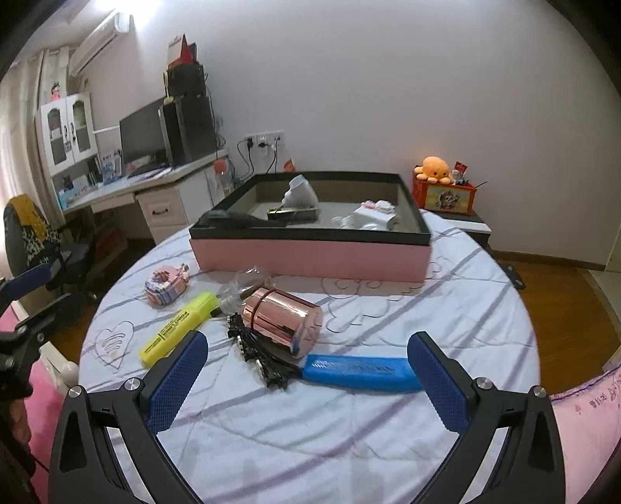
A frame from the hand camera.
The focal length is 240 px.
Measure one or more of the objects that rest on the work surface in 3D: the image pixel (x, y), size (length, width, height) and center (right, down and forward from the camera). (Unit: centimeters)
- rose gold cylinder: [290, 321]; [5.4, 3.6, 3.7]; [-2.2, 5.8, 18.1] cm

